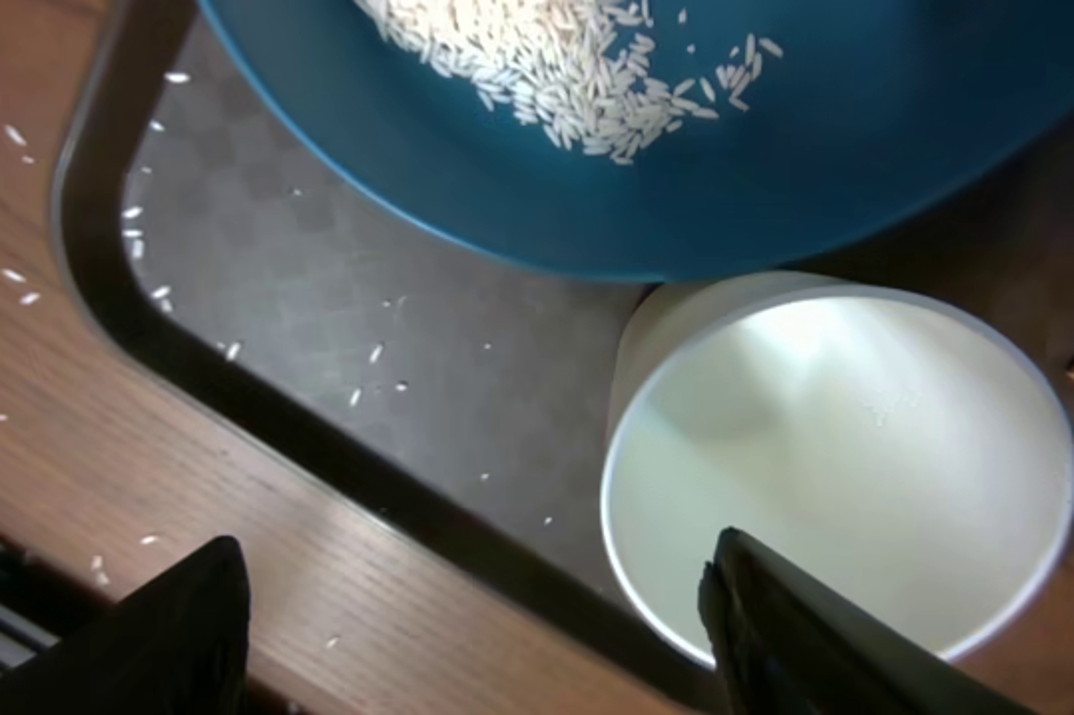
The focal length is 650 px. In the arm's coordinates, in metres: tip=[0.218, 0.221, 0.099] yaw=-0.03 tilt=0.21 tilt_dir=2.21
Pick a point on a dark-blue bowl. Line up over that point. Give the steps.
Dark-blue bowl: at (917, 84)
Going straight down, the gripper lands at: (514, 374)
Gap right in the picture: about 0.089 m
Gap up in the picture: about 0.080 m
Picture right, in the arm's axes = (cos(yaw), sin(yaw)) = (cos(-0.03), sin(-0.03)) = (1.000, -0.030)
Picture up, in the arm's axes = (-sin(yaw), cos(yaw)) = (0.030, 1.000)
Move = gap right * picture right + gap up * picture up = 0.089 * (1.000, -0.030) + 0.080 * (0.030, 1.000) = (0.091, 0.077) m
Target = tip + move = (0.218, 0.221) + (0.091, 0.077) = (0.309, 0.298) m
Distance to move = sqrt(0.091^2 + 0.077^2) = 0.119 m
Lined up before moving (within 0.02 m)? 0.119 >= 0.02, so no
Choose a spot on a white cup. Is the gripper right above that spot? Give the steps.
White cup: at (805, 397)
Going straight down, the gripper lands at: (514, 374)
Gap right in the picture: about 0.084 m
Gap up in the picture: about -0.001 m
Picture right, in the arm's axes = (cos(yaw), sin(yaw)) = (cos(-0.03), sin(-0.03)) = (1.000, -0.030)
Picture up, in the arm's axes = (-sin(yaw), cos(yaw)) = (0.030, 1.000)
Move = gap right * picture right + gap up * picture up = 0.084 * (1.000, -0.030) + (-0.001) * (0.030, 1.000) = (0.084, -0.004) m
Target = tip + move = (0.218, 0.221) + (0.084, -0.004) = (0.302, 0.217) m
Distance to move = sqrt(0.084^2 + (-0.004)^2) = 0.084 m
Lined up (within 0.02 m)? 0.084 >= 0.02, so no
